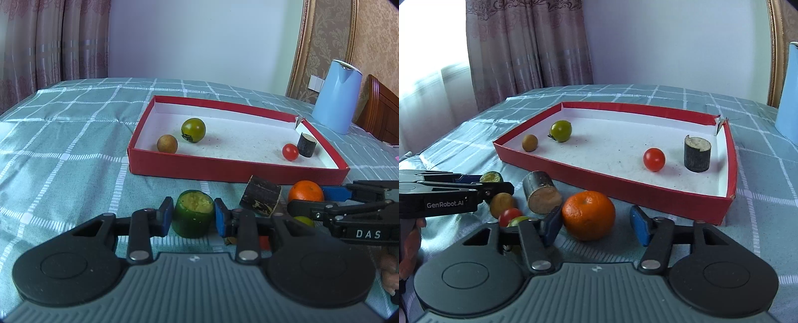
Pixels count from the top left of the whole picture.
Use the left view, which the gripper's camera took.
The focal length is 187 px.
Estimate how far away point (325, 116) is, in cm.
48.7
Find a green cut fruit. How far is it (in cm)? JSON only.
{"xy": [193, 216], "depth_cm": 13.2}
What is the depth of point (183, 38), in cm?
99.2
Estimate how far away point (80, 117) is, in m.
0.298
